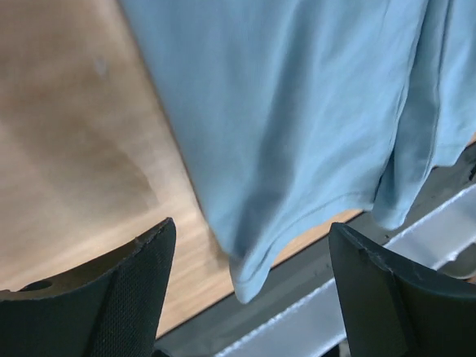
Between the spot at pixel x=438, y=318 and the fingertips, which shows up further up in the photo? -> The fingertips
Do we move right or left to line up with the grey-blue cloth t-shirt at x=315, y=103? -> Right
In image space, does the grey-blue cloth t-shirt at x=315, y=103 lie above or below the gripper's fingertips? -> Above
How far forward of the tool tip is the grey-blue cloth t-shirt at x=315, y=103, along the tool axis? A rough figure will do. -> Around 4cm
